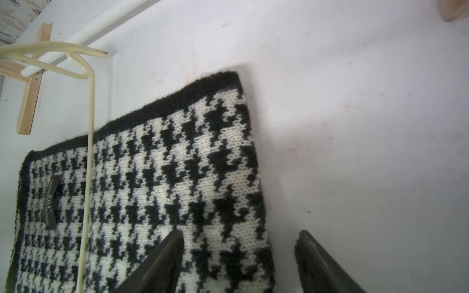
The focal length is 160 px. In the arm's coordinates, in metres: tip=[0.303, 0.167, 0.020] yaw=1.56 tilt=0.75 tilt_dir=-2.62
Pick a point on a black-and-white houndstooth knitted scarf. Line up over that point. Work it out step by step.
Black-and-white houndstooth knitted scarf: pixel (176, 175)
Spot straight below the gripper: (237, 239)
Offset right in the picture ≈ -0.044 m
Offset up in the picture ≈ 0.035 m
Picture right, in the arm's axes = (cos(yaw), sin(yaw)) = (cos(1.56), sin(1.56)) = (0.011, 1.000)
Picture up, in the arm's axes = (-sin(yaw), cos(yaw)) = (-1.000, 0.011)
Move = offset right × picture right + offset up × picture up = -0.044 × (0.011, 1.000) + 0.035 × (-1.000, 0.011) = (-0.035, -0.044) m
Goal = tip + move = (0.303, 0.167) + (-0.035, -0.044) = (0.268, 0.123) m
Distance to move = √((-0.035)² + (-0.044)²) = 0.056 m
Already lined up (within 0.02 m)? 0.056 ≥ 0.02, so no
